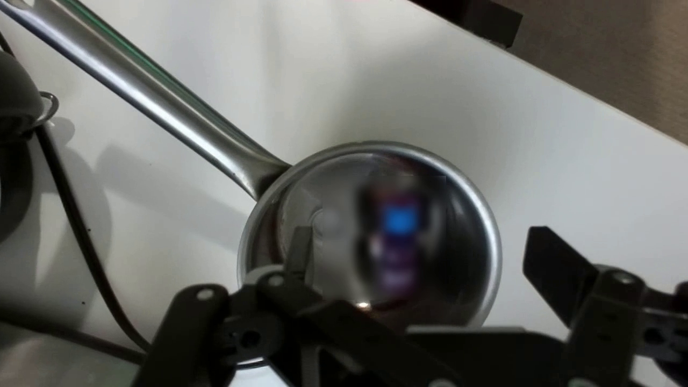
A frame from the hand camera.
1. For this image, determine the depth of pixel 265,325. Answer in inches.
About 4.4 inches
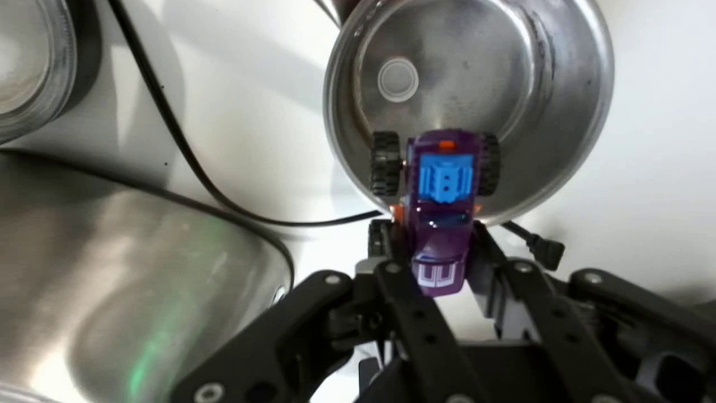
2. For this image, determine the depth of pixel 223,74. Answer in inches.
About 11.6 inches
